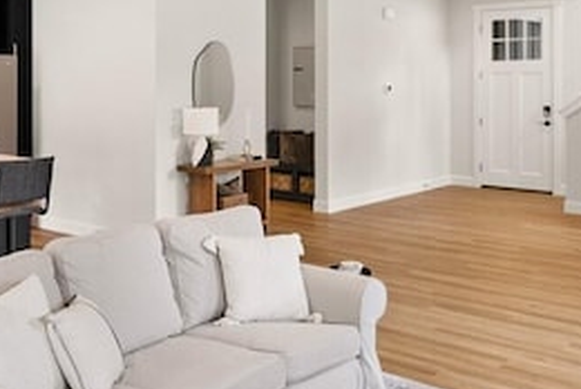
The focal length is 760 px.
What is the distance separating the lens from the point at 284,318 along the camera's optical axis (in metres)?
3.45

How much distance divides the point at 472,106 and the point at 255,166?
4983 millimetres

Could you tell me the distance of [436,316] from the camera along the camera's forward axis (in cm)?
520

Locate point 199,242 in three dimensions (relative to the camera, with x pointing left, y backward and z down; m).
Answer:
(0.41, -3.44, 0.21)

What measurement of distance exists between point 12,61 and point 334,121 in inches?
144

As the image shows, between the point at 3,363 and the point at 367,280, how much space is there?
176cm

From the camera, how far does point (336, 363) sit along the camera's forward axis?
3315 mm

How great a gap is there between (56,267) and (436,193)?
26.7ft

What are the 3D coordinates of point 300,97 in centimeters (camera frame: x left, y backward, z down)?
(-11, -1024, -129)

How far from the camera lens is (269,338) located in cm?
317

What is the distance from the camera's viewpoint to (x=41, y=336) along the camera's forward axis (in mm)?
2454

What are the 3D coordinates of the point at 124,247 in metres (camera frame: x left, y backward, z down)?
(0.68, -3.09, 0.22)

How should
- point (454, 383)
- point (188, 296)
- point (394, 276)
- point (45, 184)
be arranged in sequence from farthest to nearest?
point (394, 276) > point (45, 184) > point (454, 383) > point (188, 296)

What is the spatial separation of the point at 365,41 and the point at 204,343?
22.4 ft

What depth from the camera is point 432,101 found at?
1090 cm

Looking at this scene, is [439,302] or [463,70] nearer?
[439,302]

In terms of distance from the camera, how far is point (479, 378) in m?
4.20

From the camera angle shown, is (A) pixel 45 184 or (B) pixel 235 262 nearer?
(B) pixel 235 262

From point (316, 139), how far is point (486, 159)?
3.29m

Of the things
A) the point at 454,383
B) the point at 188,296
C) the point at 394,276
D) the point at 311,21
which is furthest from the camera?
the point at 311,21

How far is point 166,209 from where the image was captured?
21.8 feet

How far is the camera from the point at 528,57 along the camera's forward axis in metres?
10.7

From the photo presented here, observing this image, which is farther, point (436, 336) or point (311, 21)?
point (311, 21)
